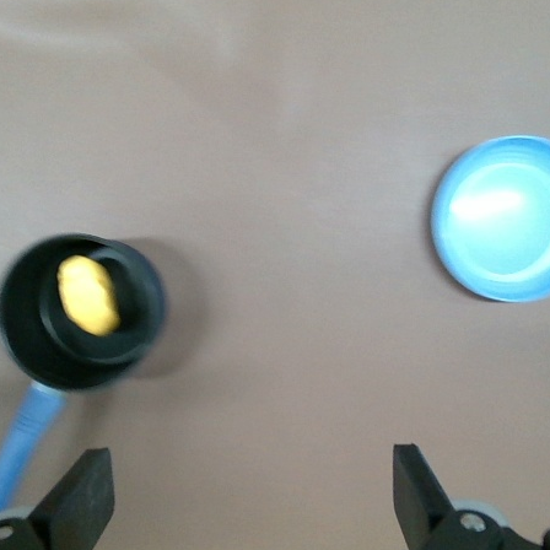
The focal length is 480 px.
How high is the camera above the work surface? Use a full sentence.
The lens's height over the work surface is 23.2 in.
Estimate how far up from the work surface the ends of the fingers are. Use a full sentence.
The fingertips are 16.9 in off the work surface.
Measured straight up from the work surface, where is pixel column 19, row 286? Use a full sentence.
Relative to the work surface, the height of pixel column 19, row 286 is 2.3 in.
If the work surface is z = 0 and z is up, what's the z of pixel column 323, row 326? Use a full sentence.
Relative to the work surface, the height of pixel column 323, row 326 is 0.0 in.
